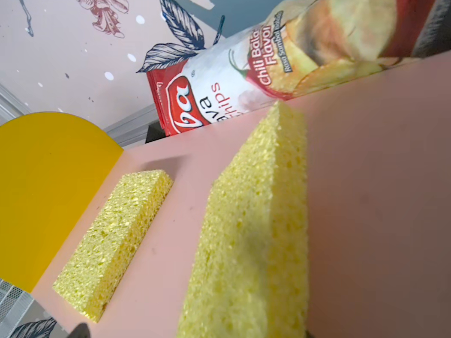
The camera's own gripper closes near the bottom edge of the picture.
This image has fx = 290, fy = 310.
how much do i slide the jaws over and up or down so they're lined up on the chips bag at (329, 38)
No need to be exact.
8 cm right / 8 cm up
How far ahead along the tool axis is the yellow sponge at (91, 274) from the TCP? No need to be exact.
11 cm
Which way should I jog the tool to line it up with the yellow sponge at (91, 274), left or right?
left
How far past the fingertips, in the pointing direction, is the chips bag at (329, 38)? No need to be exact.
12 cm
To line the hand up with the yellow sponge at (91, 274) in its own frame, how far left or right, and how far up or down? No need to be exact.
7 cm left / 8 cm down
